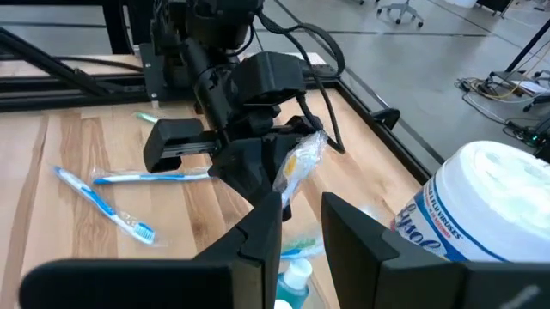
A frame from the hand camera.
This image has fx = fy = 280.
If a printer prints this photo starting from its top edge, which of the slim blue-and-white toothbrush @ (140, 231) or the blue-white toothbrush @ (140, 177) gets printed first?
A) the blue-white toothbrush
B) the slim blue-and-white toothbrush
A)
To crop the slim blue-and-white toothbrush @ (140, 231) out of the photo while keeping the blue-white toothbrush @ (140, 177), which edge should you trim from: bottom or top?
A) bottom
B) top
A)
In a left-right flipped copy of this image, is the blue-white toothbrush @ (140, 177) to the left or right of the gripper?
A) right
B) left
A)
Hand placement for shoving the slim blue-and-white toothbrush @ (140, 231) away from the gripper: left or right side of it, from the camera's view?
A) right
B) left
A)
From the camera's view, which side of the blue-white toothbrush @ (140, 177), right or left, is nearer to the gripper?
A) left
B) right
B)
